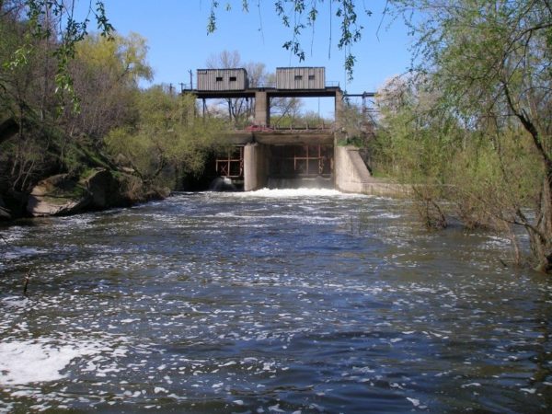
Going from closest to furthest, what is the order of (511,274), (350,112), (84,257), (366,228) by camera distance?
1. (511,274)
2. (84,257)
3. (366,228)
4. (350,112)

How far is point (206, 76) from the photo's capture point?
6600 cm

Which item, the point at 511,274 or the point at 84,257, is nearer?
the point at 511,274

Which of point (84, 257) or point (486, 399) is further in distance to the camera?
point (84, 257)

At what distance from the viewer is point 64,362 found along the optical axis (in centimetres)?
668

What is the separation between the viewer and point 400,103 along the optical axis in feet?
36.9

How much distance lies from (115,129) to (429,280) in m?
33.9

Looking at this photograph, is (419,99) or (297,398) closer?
(297,398)

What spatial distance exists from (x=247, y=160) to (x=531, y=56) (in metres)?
42.9

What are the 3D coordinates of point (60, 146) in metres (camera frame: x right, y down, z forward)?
(-10.75, -3.00, 29.20)

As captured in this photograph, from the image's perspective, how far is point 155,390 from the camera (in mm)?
5902

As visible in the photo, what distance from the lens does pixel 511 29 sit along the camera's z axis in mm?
7406

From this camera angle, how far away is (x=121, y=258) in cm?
1427

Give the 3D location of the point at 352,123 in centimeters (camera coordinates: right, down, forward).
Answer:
(679, -736, 5181)

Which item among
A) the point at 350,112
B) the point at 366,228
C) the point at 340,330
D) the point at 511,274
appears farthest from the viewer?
the point at 350,112

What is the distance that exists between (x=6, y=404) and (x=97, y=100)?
3531cm

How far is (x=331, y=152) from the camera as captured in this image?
62.3m

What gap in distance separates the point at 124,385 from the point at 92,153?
29901mm

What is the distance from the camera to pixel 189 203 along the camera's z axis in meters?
35.9

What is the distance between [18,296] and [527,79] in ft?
30.4

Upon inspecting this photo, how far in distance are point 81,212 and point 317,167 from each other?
40.0m

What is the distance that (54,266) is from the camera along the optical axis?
1312cm

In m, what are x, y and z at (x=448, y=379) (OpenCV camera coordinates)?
(1.81, 1.81, 6.14)
